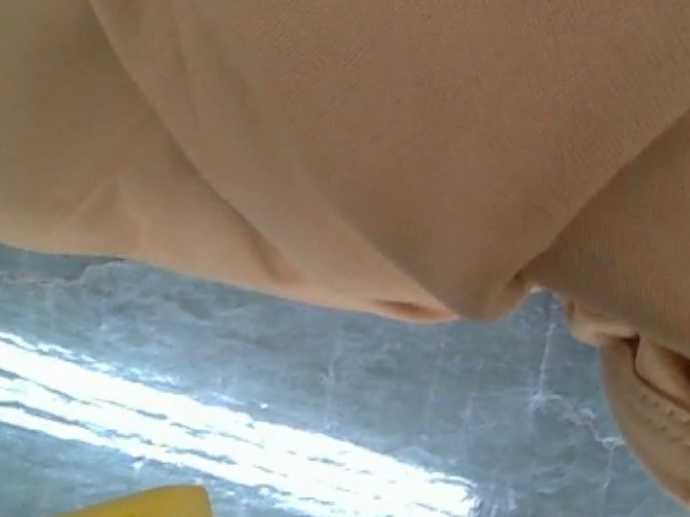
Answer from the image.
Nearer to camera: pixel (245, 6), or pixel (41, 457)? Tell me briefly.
For pixel (245, 6) versus pixel (41, 457), closer to the camera is pixel (245, 6).
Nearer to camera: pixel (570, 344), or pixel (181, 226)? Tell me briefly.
For pixel (570, 344) versus pixel (181, 226), closer to the camera is pixel (181, 226).
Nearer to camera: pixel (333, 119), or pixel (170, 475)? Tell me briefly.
For pixel (333, 119) versus pixel (170, 475), closer to the camera is pixel (333, 119).
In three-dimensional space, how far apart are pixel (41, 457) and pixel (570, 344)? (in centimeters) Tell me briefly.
The distance from pixel (41, 457) to pixel (570, 344) is 11.6 cm.
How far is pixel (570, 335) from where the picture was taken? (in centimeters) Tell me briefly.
Pixel (570, 335) lies at roughly 17.6 cm from the camera.
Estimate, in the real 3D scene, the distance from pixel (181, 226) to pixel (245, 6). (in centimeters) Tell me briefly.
The 3D distance between pixel (181, 226) and pixel (245, 6) comes to 6.0 cm.
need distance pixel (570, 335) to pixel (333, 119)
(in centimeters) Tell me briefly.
In the real scene, pixel (570, 335) and pixel (333, 119) are separated by 10.6 cm, point to point.
